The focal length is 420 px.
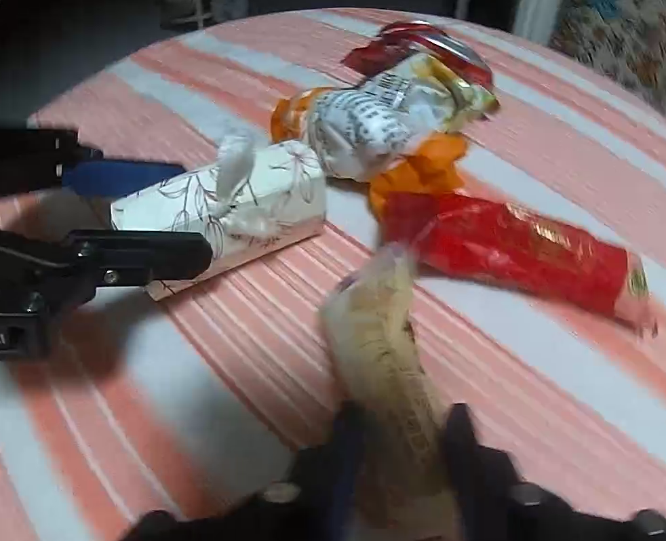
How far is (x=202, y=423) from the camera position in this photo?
146 mm

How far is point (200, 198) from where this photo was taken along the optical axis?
0.167 meters

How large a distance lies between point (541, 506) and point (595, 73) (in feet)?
1.353

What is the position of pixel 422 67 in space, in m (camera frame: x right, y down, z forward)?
(0.048, -0.120, 0.222)

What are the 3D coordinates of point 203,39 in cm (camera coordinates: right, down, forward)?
(-14.4, -24.0, 37.6)

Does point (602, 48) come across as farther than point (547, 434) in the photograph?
Yes

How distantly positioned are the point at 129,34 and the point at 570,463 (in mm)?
2394

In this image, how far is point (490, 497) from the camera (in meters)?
0.072

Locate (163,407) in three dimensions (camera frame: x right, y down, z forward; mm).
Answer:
(-68, 52, 150)

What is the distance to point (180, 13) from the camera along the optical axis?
1575 mm

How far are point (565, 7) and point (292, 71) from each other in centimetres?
51.4

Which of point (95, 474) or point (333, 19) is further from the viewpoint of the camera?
point (333, 19)

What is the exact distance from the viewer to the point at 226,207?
6.65 inches

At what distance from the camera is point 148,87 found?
31.7 centimetres

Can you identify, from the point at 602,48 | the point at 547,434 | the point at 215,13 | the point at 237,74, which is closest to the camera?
the point at 547,434

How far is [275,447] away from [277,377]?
0.090 feet

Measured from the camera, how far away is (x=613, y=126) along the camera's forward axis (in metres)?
0.258

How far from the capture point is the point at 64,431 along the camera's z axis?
0.476ft

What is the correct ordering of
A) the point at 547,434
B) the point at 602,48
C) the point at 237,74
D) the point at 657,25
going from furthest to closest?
the point at 602,48, the point at 657,25, the point at 237,74, the point at 547,434

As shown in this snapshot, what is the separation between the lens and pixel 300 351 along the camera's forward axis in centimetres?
16.1

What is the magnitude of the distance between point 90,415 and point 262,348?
83 mm

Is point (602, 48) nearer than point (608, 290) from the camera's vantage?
No

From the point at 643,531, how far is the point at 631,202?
0.720ft
